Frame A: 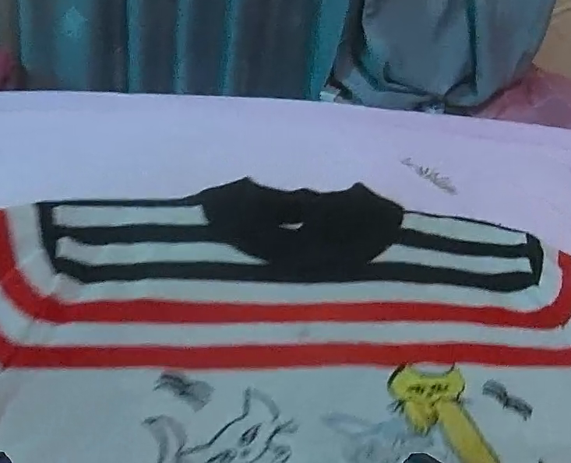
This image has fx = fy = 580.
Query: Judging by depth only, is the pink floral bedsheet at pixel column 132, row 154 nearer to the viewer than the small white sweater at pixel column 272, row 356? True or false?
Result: False
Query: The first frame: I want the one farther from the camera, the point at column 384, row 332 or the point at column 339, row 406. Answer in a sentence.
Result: When the point at column 384, row 332 and the point at column 339, row 406 are compared by camera distance, the farther is the point at column 384, row 332.
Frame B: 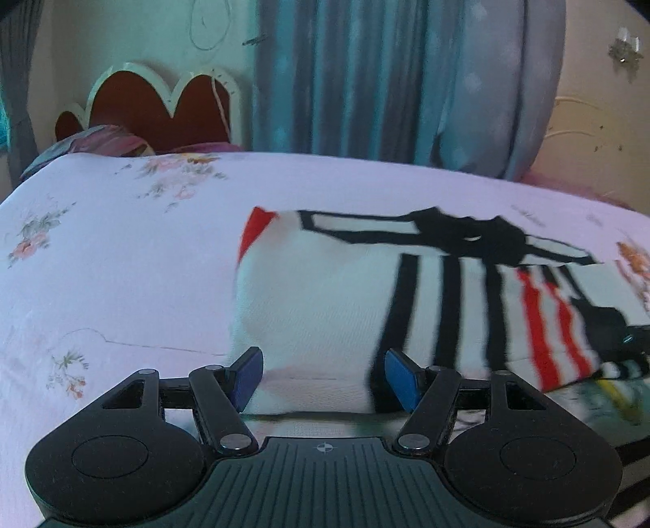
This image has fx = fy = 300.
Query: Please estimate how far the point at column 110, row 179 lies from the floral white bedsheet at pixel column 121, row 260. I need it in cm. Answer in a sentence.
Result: The 3D distance between the point at column 110, row 179 and the floral white bedsheet at pixel column 121, row 260 comes to 24.0 centimeters.
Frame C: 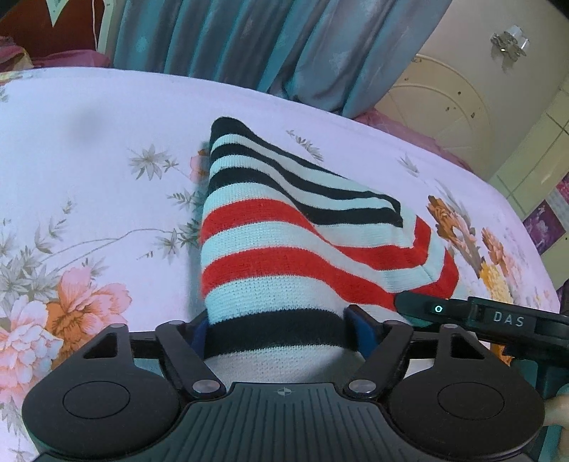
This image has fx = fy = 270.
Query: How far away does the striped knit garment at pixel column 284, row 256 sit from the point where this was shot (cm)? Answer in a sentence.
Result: Looking through the camera, the striped knit garment at pixel column 284, row 256 is about 13.5 centimeters away.
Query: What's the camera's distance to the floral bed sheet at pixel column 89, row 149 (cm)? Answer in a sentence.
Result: The range from the camera to the floral bed sheet at pixel column 89, row 149 is 20.4 centimeters.
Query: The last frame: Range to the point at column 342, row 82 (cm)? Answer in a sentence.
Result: The z-distance from the camera to the point at column 342, row 82 is 117.8 centimeters.
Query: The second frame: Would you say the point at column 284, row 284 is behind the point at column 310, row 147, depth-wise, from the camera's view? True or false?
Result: False
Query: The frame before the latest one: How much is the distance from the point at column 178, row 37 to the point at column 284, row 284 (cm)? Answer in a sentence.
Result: The estimated distance from the point at column 284, row 284 to the point at column 178, row 37 is 169.9 centimeters.
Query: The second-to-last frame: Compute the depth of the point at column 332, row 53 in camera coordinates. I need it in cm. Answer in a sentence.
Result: The image puts the point at column 332, row 53 at a depth of 111.4 centimeters.
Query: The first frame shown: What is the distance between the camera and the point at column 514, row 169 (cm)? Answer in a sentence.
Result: The point at column 514, row 169 has a depth from the camera of 58.0 centimeters.
